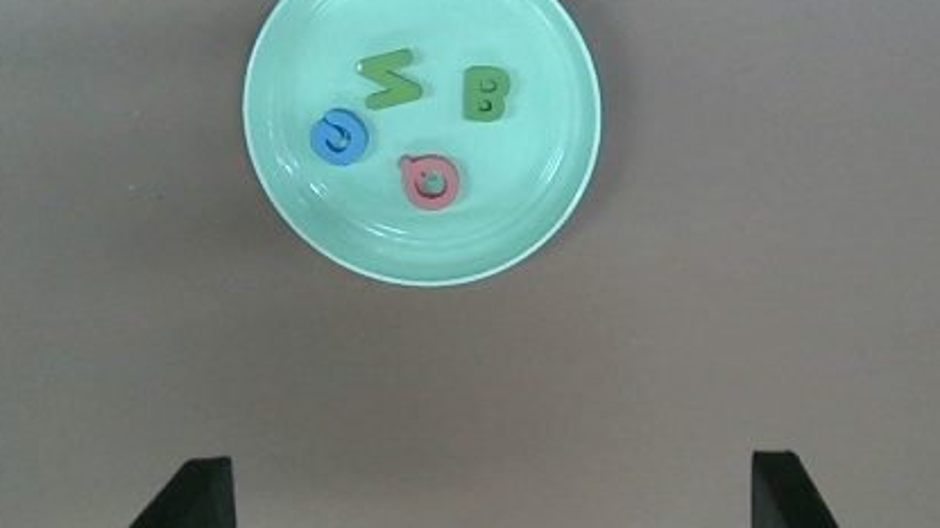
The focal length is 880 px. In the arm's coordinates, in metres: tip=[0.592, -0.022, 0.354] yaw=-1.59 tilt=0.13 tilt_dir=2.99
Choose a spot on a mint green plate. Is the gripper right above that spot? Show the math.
Mint green plate: pixel (447, 1)
Going straight down, the gripper lands at: (535, 108)
Gap right in the image ≈ -0.048 m
Gap up in the image ≈ 0.062 m
Image right, in the arm's axes = (cos(yaw), sin(yaw)) = (cos(-1.59), sin(-1.59)) = (-0.019, -1.000)
Image up, in the arm's axes = (-sin(yaw), cos(yaw)) = (1.000, -0.019)
Move = gap right * image right + gap up * image up = -0.048 * (-0.019, -1.000) + 0.062 * (1.000, -0.019) = (0.063, 0.047) m
Goal = tip + move = (0.592, -0.022) + (0.063, 0.047) = (0.655, 0.025) m
Distance to move = sqrt(0.063^2 + 0.047^2) = 0.079 m
Lined up (within 0.02 m)? 0.079 >= 0.02, so no
